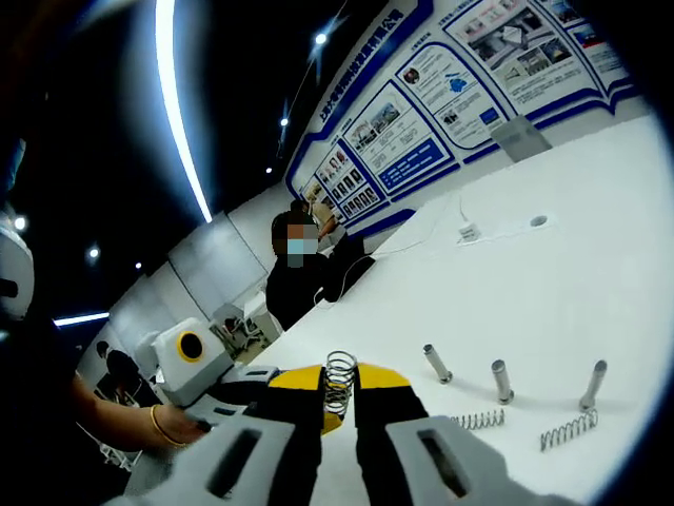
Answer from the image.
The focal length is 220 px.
* **the surface at (294, 186) distance to camera (centimeters):** 471
* **sensor-to-surface at (339, 88) distance (centimeters):** 218
* **farther of the surface at (237, 268) and the surface at (387, 228):** surface at (237, 268)
* **closest to lens, the surface at (418, 281) or the surface at (476, 427):** surface at (476, 427)
* **real distance the surface at (237, 268) to the surface at (476, 427) (centimeters):** 485
* **lens-to-surface at (291, 97) distance (centimeters):** 258
* **the surface at (294, 186) ↔ the surface at (418, 281) distance (centimeters):** 474
